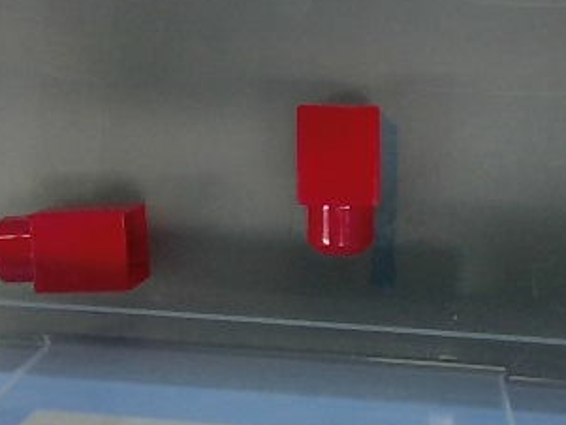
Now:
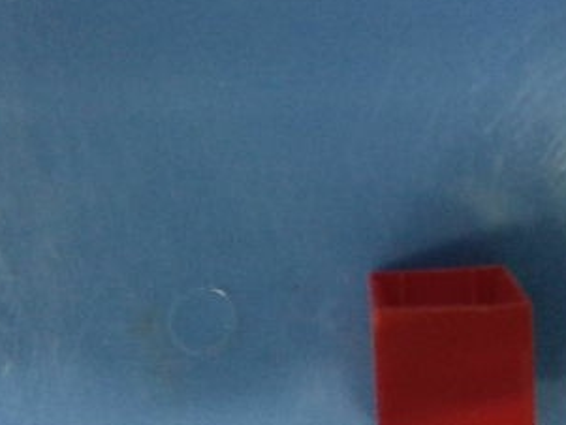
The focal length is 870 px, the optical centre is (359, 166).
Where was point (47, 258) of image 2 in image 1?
out of view
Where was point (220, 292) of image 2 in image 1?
out of view
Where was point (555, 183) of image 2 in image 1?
out of view
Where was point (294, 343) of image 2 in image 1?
out of view
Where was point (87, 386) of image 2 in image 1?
out of view
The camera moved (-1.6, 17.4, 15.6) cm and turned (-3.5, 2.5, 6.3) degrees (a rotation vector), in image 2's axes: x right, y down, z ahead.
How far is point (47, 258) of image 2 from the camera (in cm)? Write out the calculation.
Match in image 1: out of view, so can't triangulate
Depth ~ 19.8 cm
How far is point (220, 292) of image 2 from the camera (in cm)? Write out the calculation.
Match in image 1: out of view, so can't triangulate
Depth ~ 19.9 cm
